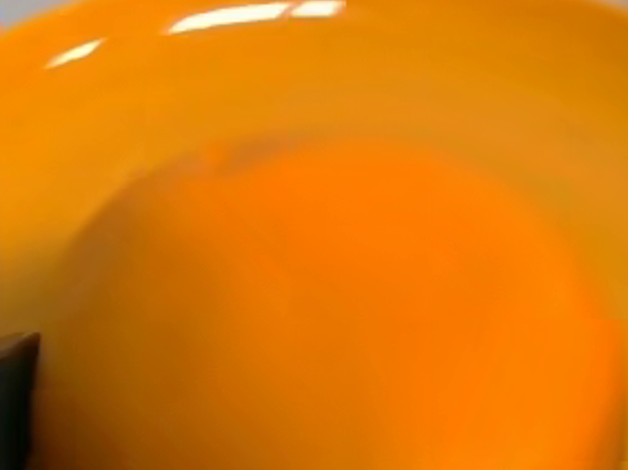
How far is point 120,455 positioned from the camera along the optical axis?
78 millimetres

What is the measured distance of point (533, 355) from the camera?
0.084 m

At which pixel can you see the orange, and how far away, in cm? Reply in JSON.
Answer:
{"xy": [333, 420], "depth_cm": 7.4}

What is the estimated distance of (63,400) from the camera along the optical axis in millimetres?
85

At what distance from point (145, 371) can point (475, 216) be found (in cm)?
3.8

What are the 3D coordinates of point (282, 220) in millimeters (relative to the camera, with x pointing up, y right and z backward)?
(1, -3, -88)

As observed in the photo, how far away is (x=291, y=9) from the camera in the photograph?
0.684ft

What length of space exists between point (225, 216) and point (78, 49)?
11.7 cm

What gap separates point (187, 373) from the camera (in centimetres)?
7.8

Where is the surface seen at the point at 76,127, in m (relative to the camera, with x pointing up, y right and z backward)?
(0.022, -0.049, -0.182)

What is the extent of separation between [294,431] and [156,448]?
13mm

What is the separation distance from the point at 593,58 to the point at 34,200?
0.415 ft

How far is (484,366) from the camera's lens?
80 mm

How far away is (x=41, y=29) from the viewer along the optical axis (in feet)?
0.617

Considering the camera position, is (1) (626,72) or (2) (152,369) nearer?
(2) (152,369)

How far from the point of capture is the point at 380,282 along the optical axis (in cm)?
8.4
